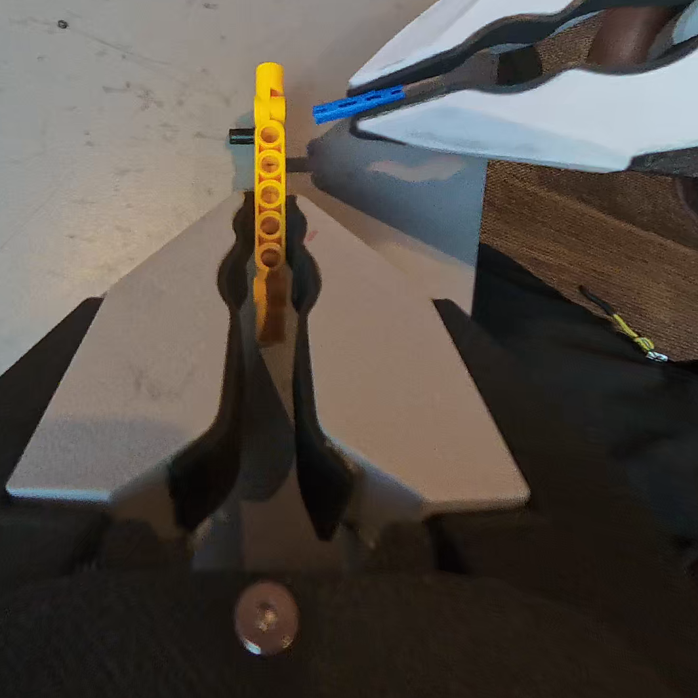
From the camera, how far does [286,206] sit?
12.2 cm

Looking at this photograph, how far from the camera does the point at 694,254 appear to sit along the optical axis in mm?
1297

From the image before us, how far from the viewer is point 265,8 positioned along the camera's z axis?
15.2 cm

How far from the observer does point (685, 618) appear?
65 mm

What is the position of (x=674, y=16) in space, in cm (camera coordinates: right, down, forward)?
(10.0, -10.5, 16.3)

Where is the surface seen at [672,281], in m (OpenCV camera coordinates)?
(0.689, -0.174, 1.260)

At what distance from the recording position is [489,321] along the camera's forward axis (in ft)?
1.02

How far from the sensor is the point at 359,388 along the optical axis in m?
0.08

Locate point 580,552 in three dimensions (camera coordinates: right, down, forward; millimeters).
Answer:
(24, 21, 69)

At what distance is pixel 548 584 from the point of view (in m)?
0.07

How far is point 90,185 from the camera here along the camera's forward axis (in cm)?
12.8

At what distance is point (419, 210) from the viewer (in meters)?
0.17
